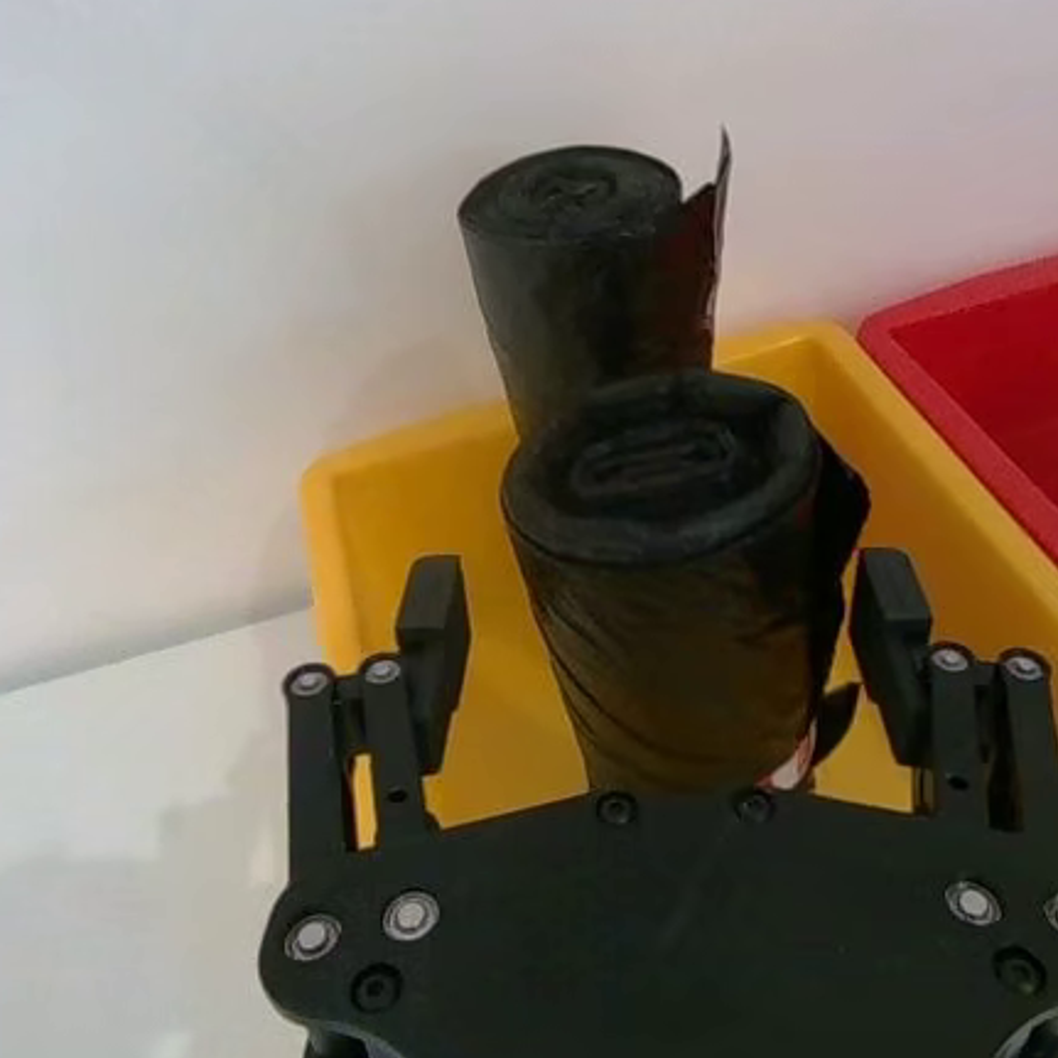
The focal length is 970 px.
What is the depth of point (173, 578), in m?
0.346
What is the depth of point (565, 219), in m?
0.204
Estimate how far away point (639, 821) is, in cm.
11.4
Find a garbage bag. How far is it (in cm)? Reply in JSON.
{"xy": [590, 244], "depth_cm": 19.6}
